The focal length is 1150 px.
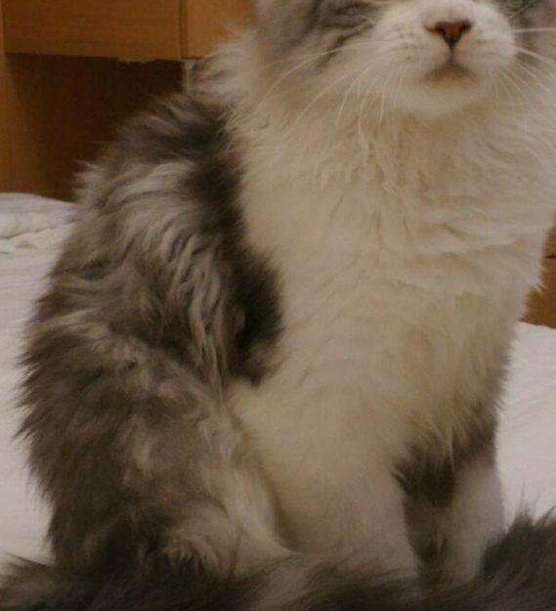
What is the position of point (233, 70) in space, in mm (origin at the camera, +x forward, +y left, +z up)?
(1247, 49, 256)

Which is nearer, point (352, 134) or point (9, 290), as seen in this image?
point (352, 134)

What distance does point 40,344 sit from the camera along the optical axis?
1186 mm

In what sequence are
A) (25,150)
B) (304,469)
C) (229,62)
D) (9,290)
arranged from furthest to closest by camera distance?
(25,150) > (9,290) > (229,62) > (304,469)

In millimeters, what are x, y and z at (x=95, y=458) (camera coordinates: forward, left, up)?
(1077, 168, -140)

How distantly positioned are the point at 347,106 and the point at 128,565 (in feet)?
1.56

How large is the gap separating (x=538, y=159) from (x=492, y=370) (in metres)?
0.22

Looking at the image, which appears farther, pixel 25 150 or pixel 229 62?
pixel 25 150

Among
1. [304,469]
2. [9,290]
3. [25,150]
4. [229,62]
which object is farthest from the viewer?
[25,150]

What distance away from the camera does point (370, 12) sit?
1.08 meters

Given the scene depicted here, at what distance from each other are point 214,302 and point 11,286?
1.37m

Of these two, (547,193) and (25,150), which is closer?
(547,193)

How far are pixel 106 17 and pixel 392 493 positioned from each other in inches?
88.7

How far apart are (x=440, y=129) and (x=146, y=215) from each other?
0.30m

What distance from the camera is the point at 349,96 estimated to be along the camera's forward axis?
1.11m

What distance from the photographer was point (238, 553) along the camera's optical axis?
1.05m

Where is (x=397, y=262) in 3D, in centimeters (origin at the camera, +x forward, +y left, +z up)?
(106, -11, 4)

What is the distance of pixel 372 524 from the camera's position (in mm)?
1088

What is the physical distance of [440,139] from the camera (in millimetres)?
1114

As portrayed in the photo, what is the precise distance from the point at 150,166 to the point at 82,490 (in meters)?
0.34

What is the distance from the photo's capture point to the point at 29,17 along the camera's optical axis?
11.5 ft

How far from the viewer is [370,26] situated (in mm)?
1074

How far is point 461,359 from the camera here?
3.65 ft
